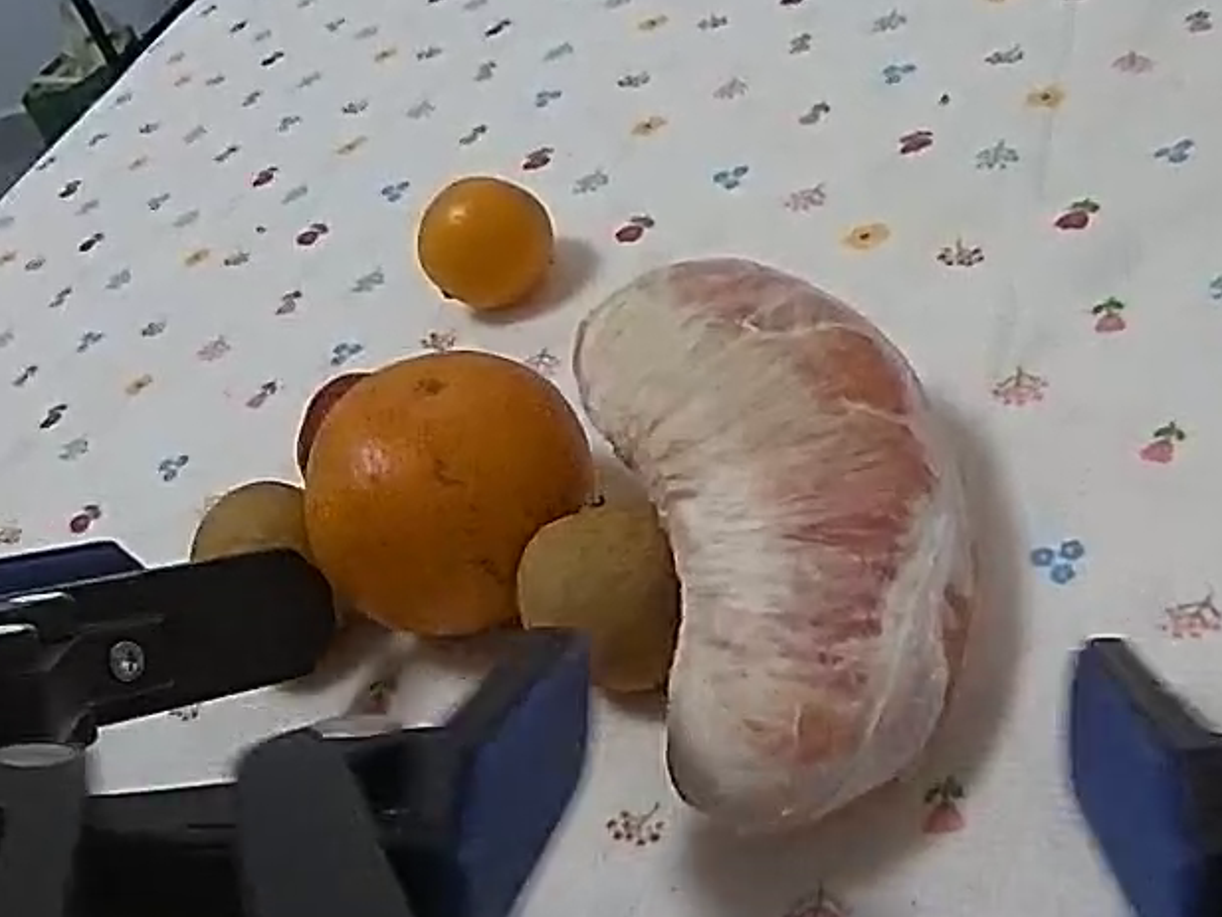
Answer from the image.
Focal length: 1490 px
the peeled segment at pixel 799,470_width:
0.038 m
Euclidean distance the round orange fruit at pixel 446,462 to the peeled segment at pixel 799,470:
0.049 m
